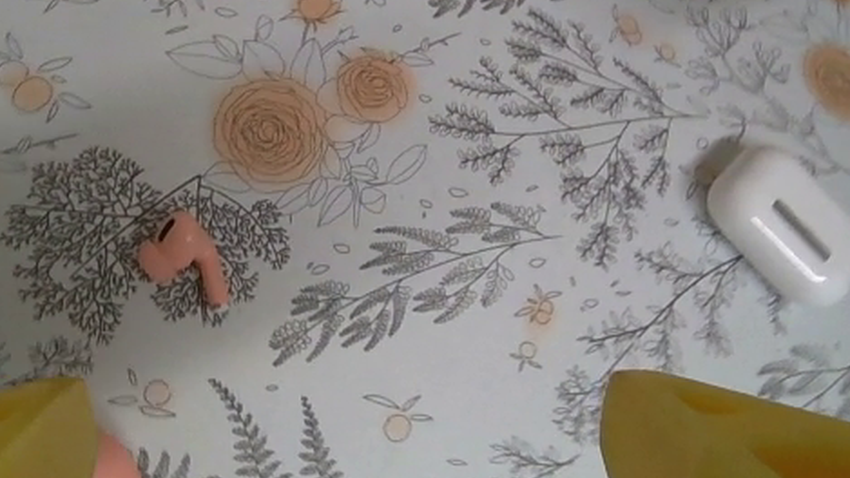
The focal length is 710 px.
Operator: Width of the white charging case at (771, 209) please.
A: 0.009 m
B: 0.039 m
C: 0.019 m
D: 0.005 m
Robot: B
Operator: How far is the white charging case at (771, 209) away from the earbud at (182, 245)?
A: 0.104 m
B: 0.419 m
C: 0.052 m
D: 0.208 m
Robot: D
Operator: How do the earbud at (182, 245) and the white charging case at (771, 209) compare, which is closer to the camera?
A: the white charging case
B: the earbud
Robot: B
